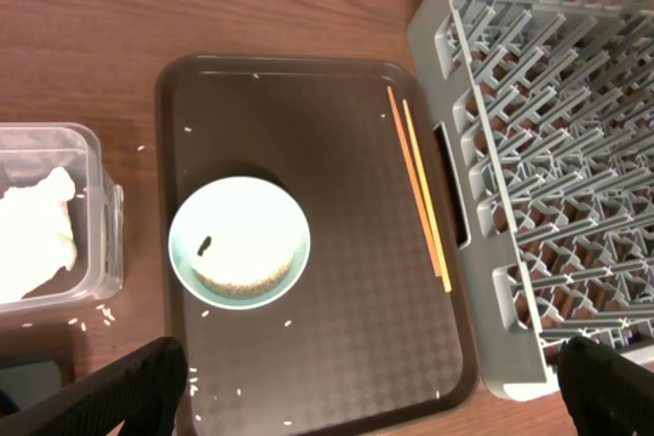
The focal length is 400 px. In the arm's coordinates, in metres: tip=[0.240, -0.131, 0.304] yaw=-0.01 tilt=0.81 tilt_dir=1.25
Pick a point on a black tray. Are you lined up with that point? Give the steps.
Black tray: at (365, 368)
Going straight down, the gripper lands at: (274, 345)
Error right in the image ≈ 0.091 m
Error up in the image ≈ -0.022 m
Image right, in the arm's axes = (cos(yaw), sin(yaw)) = (cos(-0.01), sin(-0.01)) = (1.000, -0.010)
Image up, in the arm's axes = (-sin(yaw), cos(yaw)) = (0.010, 1.000)
Move = error right * image right + error up * image up = 0.091 * (1.000, -0.010) + (-0.022) * (0.010, 1.000) = (0.091, -0.023) m
New position = tip + move = (0.240, -0.131) + (0.091, -0.023) = (0.331, -0.154) m
Length of the move = sqrt(0.091^2 + (-0.023)^2) = 0.094 m
Lined up (within 0.02 m)? 0.094 >= 0.02, so no
